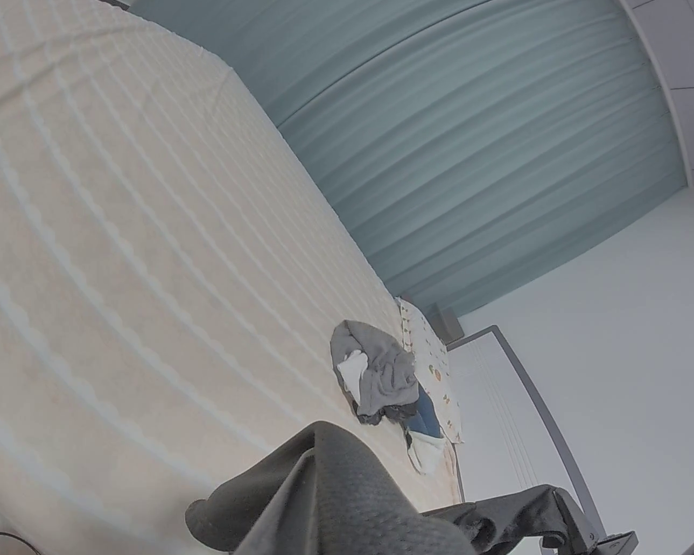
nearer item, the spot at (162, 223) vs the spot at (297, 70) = The spot at (162, 223).
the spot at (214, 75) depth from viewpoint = 0.89 meters.
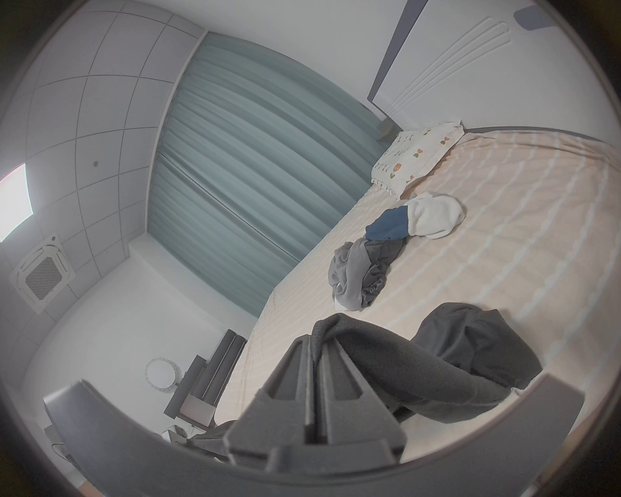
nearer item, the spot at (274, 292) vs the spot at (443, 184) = The spot at (443, 184).
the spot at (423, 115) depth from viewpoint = 0.58 meters.
